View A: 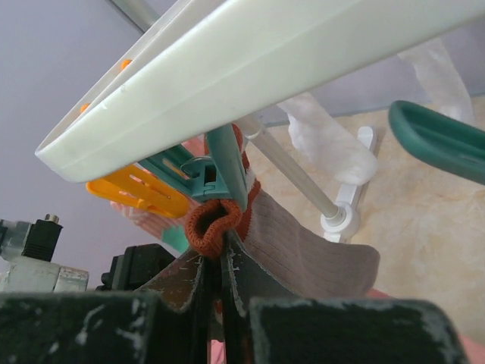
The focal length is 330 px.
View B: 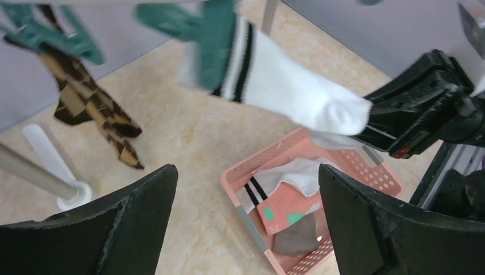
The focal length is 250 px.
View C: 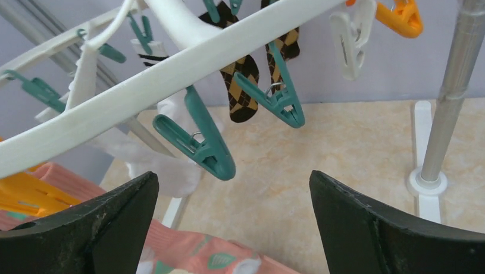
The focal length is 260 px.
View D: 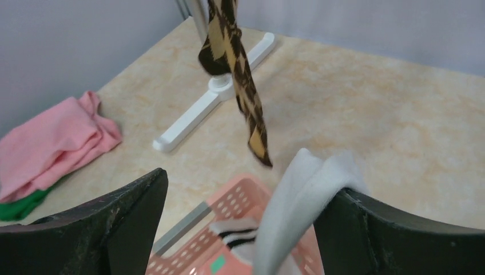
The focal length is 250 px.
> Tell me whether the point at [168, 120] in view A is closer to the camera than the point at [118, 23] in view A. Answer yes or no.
yes
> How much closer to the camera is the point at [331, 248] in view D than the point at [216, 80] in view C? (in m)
0.621 m
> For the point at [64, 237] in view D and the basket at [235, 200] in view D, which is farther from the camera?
the basket at [235, 200] in view D
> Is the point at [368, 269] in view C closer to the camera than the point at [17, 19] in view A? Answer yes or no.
yes
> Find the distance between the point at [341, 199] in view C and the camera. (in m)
about 0.105 m
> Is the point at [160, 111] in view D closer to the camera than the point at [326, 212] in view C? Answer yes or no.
no
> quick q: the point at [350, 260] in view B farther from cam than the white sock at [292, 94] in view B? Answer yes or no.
no
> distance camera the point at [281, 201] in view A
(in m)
about 0.673 m
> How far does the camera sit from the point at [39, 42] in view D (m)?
about 0.550 m
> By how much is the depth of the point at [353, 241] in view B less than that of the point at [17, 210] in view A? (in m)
0.453 m
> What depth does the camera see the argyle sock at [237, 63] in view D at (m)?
about 0.250 m
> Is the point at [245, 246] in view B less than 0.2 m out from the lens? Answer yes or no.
no
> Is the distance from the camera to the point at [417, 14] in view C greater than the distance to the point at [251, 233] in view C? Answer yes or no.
no
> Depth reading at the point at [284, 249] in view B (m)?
about 0.444 m
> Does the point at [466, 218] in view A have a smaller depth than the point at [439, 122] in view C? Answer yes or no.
no
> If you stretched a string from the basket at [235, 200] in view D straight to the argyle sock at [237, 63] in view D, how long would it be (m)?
about 0.172 m
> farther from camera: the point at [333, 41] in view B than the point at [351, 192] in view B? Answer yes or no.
yes
